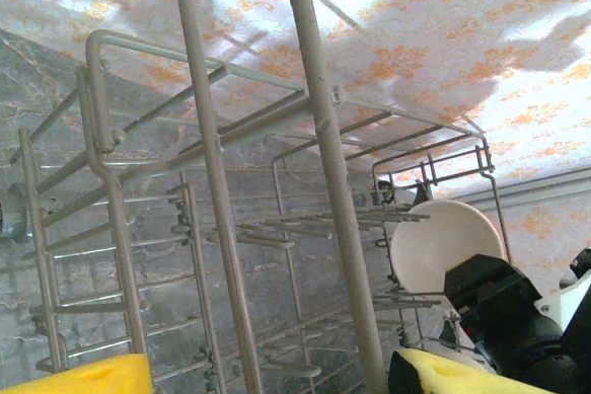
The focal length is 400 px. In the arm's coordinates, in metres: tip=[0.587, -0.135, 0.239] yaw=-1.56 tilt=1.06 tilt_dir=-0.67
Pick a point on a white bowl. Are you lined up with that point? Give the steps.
White bowl: pixel (427, 247)
Where the gripper would land, going straight down: (2, 357)
Offset right in the image ≈ 0.362 m
Offset up in the image ≈ 0.107 m
Image right, in the arm's axes = (cos(yaw), sin(yaw)) = (cos(-1.56), sin(-1.56)) = (0.011, -1.000)
Image up, in the arm's axes = (-sin(yaw), cos(yaw)) = (1.000, 0.011)
Move = offset right × image right + offset up × image up = 0.362 × (0.011, -1.000) + 0.107 × (1.000, 0.011) = (0.111, -0.361) m
Target = tip + move = (0.587, -0.135) + (0.111, -0.361) = (0.698, -0.496) m
Length of the move = √(0.111² + (-0.361)²) = 0.378 m
Lined up (within 0.02 m)? 0.378 ≥ 0.02, so no
